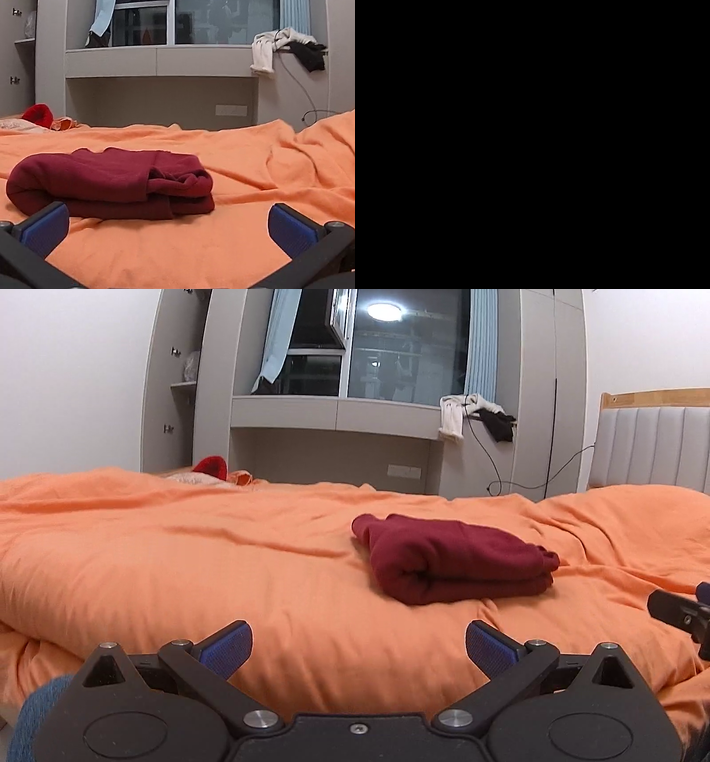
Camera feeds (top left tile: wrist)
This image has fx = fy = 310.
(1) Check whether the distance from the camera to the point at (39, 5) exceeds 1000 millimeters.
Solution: Yes
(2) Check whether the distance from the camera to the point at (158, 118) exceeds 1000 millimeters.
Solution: Yes
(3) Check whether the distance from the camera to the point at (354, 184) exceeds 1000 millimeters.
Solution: No
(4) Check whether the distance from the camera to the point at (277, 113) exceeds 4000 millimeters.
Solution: No
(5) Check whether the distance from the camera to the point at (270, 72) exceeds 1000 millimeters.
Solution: Yes
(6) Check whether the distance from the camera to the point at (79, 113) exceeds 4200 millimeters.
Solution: No
